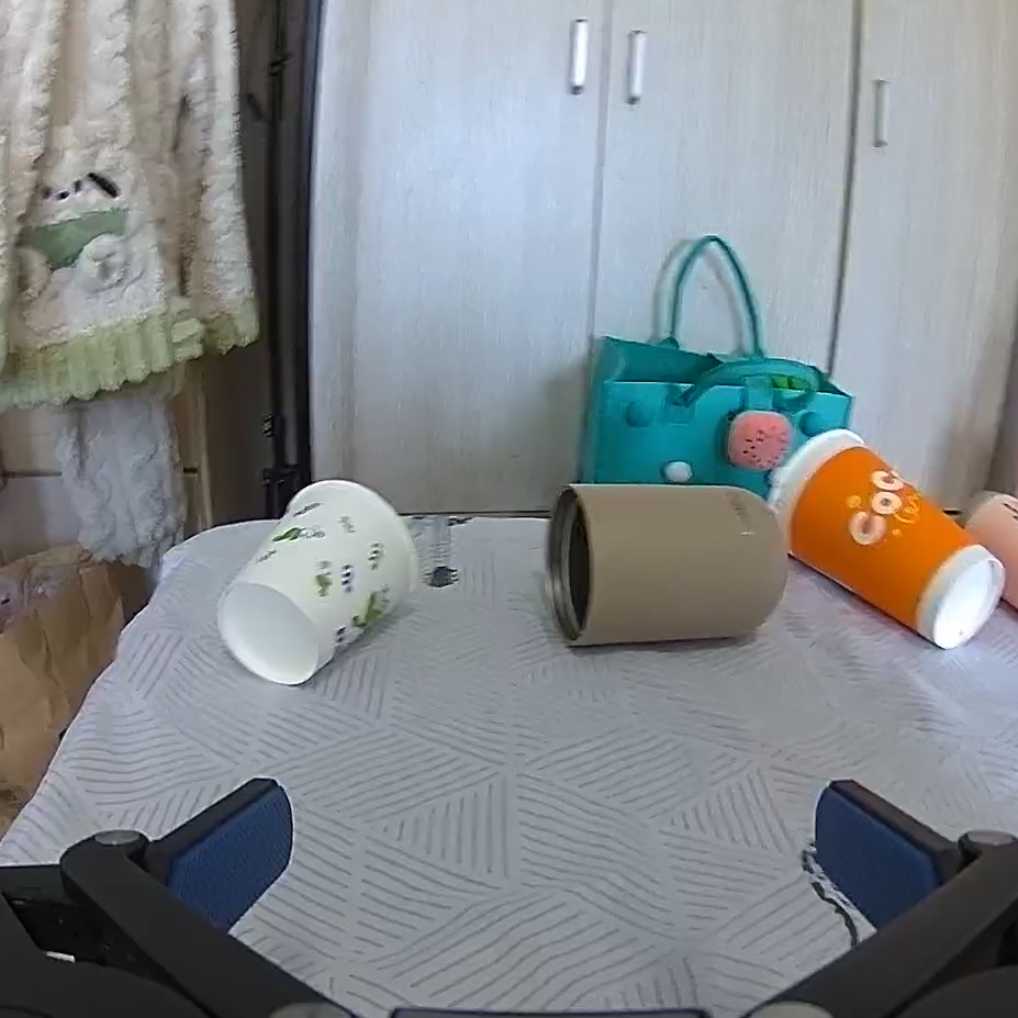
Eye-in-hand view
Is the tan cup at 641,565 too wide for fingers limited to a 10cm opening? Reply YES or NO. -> NO
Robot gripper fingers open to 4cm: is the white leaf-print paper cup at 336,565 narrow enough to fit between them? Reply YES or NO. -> NO
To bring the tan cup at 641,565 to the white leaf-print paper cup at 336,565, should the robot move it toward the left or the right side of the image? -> left
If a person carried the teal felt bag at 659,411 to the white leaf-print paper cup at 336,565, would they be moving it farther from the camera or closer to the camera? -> closer
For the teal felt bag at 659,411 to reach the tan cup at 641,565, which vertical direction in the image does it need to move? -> down
